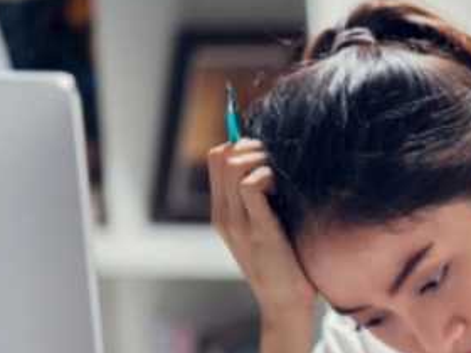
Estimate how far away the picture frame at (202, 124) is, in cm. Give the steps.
Endpoints: (242, 25), (206, 222)
Actual size: about 26.4 cm
Size in pixels = sqrt((242 - 206)^2 + (222 - 25)^2) = 200 px
Focal length: about 3190 px
Depth = focal length * actual size / size in pixels = 3190 * 26.4 / 200 = 421.1 cm
